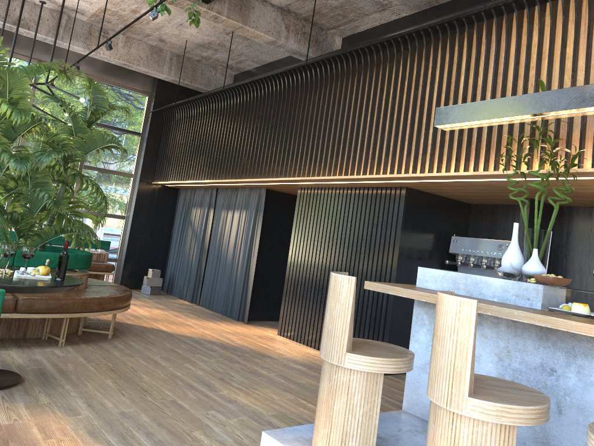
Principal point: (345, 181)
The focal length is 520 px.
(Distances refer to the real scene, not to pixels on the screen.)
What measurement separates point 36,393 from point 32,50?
244 inches

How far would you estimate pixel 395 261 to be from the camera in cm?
562

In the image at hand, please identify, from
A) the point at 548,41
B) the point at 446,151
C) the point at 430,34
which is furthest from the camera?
the point at 430,34

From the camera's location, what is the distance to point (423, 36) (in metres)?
5.10

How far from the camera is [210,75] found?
1011cm

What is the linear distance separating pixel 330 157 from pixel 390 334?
2.08 metres

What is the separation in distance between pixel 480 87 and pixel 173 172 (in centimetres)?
650

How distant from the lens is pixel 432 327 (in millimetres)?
3744

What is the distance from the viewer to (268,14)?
7.04 m

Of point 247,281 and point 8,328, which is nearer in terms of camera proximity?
point 8,328

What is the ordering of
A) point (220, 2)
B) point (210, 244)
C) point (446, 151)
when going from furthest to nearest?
point (210, 244)
point (220, 2)
point (446, 151)

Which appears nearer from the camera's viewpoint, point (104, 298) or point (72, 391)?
point (72, 391)

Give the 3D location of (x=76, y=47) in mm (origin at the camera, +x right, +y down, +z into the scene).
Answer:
(-4494, -2225, 8571)

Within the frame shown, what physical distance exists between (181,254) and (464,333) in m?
8.21

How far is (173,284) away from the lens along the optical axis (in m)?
9.60

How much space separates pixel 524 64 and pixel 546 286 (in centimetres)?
202

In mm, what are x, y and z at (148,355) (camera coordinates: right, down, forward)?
(-1922, 1683, 5007)

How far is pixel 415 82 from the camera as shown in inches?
204

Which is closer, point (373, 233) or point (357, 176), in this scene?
point (357, 176)

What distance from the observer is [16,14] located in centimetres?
798

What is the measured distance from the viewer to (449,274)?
3.72 metres

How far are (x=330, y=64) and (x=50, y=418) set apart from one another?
453 cm

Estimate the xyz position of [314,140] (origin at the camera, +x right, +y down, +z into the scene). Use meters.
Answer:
(-0.40, -0.51, 6.34)
